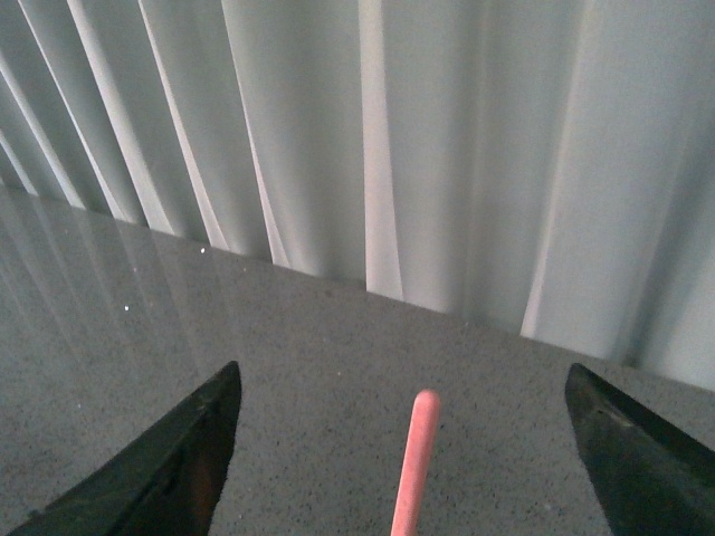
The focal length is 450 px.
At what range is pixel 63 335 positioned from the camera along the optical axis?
55.0 cm

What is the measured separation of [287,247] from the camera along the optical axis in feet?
1.990

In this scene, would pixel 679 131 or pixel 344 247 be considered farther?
pixel 344 247

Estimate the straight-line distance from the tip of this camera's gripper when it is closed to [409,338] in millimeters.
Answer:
404

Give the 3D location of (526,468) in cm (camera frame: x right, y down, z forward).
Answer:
(12.9, 14.9, 33.7)

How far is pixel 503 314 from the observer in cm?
53.0

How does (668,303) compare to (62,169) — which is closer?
(668,303)

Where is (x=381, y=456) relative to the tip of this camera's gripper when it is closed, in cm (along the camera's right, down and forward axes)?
(1.1, 12.7, 26.3)

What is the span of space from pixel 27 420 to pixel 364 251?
1.330 feet

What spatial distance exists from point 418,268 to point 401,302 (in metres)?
0.064

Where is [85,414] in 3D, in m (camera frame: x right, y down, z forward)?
(-0.271, 0.141, 0.438)

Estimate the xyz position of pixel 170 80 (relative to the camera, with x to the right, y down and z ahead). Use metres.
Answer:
(-0.223, -0.230, 0.525)

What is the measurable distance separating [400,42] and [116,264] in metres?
0.580

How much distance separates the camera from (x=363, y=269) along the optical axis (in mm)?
592

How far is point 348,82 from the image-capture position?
451mm

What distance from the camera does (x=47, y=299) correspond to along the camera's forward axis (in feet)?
2.081

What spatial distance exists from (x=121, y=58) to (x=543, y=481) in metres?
0.668

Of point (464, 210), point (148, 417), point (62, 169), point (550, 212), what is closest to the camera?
point (550, 212)

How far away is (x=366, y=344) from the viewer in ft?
1.637

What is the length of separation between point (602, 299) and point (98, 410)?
506 millimetres

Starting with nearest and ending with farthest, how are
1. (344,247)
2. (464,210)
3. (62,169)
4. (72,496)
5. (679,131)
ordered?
(72,496) → (679,131) → (464,210) → (344,247) → (62,169)

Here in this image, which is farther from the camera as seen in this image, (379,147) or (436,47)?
(379,147)

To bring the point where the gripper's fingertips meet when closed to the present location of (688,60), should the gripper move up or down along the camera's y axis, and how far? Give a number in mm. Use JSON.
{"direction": "up", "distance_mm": 169}

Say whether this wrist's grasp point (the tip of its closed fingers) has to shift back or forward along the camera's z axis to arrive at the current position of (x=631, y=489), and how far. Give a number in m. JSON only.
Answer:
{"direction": "back", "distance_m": 0.023}

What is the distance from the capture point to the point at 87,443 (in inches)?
16.04

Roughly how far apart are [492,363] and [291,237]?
11.58 inches

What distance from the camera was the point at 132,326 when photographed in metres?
0.552
